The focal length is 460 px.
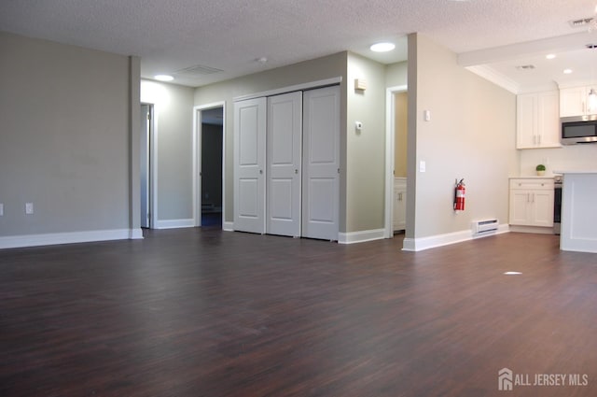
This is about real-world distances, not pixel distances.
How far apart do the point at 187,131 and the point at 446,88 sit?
4.42 m

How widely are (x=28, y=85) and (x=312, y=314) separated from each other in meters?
4.71

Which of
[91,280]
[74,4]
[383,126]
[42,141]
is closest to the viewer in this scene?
[91,280]

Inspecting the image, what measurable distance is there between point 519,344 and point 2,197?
5.37 meters

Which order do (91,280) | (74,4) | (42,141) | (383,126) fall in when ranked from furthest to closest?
(383,126), (42,141), (74,4), (91,280)

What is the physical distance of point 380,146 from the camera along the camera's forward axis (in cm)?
638

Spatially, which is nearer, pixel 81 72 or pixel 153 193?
pixel 81 72

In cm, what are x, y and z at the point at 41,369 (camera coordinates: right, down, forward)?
(-99, 66, 175)

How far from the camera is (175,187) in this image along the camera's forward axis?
7824 mm

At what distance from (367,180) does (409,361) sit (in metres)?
4.41

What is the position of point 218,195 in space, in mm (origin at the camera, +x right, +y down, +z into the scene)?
(-2304, -81, 13148)

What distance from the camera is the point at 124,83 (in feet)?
20.2

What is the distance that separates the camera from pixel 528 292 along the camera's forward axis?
3.10m

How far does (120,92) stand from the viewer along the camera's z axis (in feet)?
20.1

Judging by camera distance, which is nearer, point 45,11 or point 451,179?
point 45,11

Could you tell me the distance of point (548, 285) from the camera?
334cm

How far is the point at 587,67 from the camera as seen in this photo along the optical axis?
6.38 m

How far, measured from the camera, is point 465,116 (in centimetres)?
616

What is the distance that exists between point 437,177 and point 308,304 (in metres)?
3.31

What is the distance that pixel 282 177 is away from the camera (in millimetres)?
6605

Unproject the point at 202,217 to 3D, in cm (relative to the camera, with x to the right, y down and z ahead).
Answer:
(-220, 43, 1047)

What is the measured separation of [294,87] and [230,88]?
1.46m

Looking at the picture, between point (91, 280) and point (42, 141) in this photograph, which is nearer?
point (91, 280)
